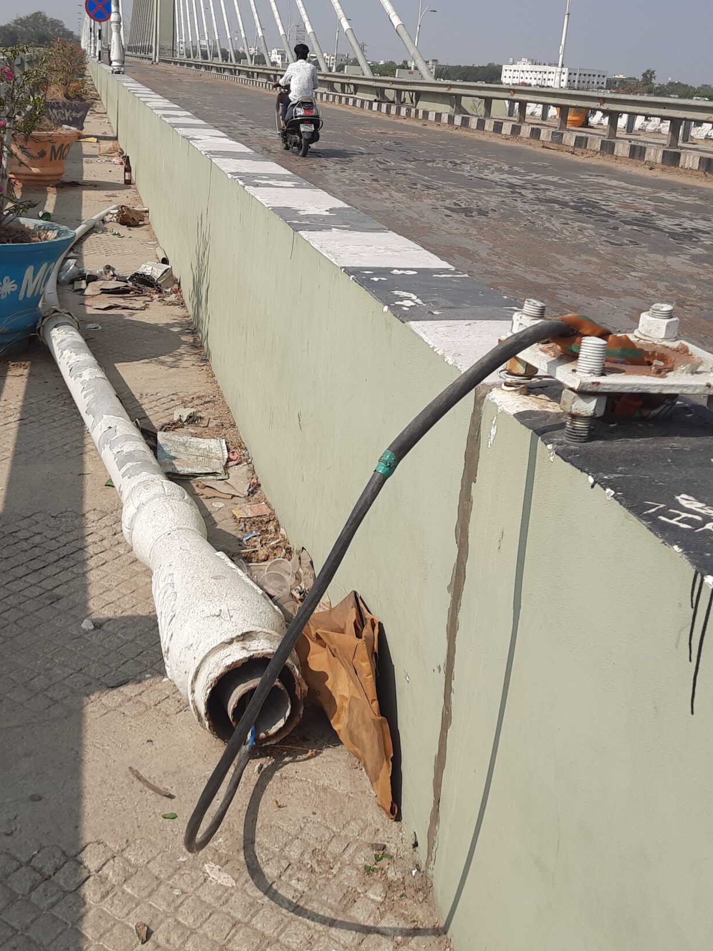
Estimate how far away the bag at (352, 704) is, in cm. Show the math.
Edge pixels: (357, 594), (380, 807)
Real span ≈ 43.5 cm
Apparent span = √((380 - 357)² + (807 - 594)²) = 214 px
Focal length ≈ 1020 px
Depth = focal length × real span / apparent span = 1020 × 43.5 / 214 = 207.3 cm
